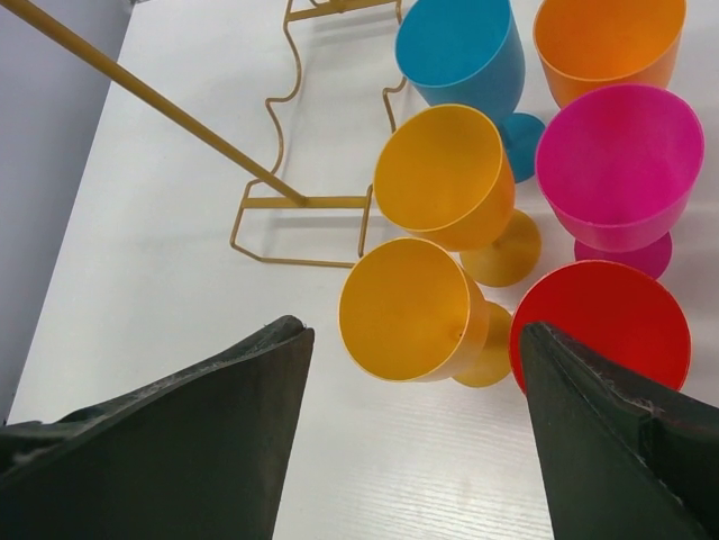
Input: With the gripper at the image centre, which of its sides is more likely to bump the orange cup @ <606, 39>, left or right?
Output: right
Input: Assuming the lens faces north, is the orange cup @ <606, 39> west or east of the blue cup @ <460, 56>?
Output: east
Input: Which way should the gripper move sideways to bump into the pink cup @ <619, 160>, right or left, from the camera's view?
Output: right
